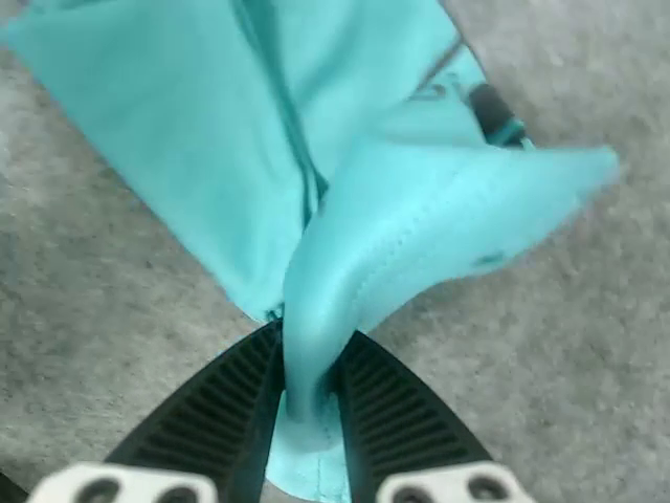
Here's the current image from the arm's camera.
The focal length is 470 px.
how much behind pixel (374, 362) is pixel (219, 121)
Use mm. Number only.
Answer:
77
